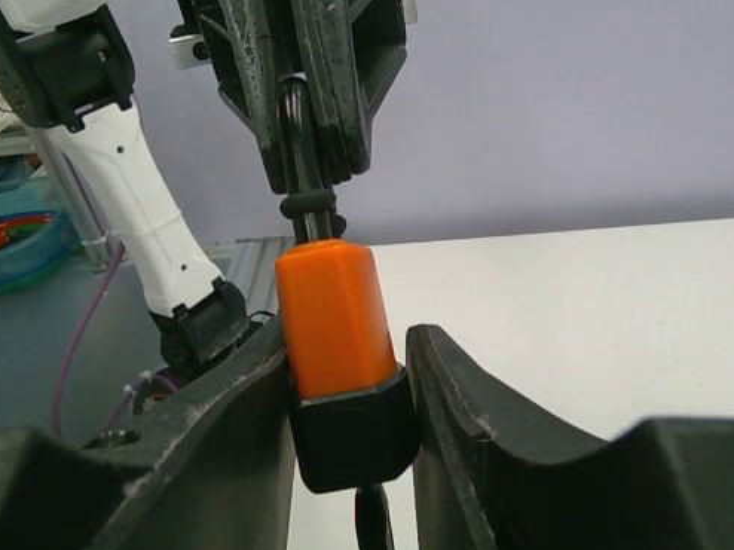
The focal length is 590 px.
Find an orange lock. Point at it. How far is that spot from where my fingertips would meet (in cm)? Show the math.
Where the fingertips would meet: pixel (356, 328), depth ≈ 14.9 cm
Orange lock: pixel (329, 283), depth ≈ 11.2 cm
Ahead = object depth - fingertip depth = 11.2 - 14.9 = -3.7 cm
Right of the fingertips ≈ -0.5 cm
Down from the fingertips ≈ -1.3 cm
Straight-line distance = sqrt(ahead^2 + right^2 + down^2) = sqrt((-3.7)^2 + (-0.5)^2 + (-1.3)^2) = 4.0 cm
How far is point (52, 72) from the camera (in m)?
0.440
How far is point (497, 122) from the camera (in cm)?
76.1
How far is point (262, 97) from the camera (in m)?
0.116
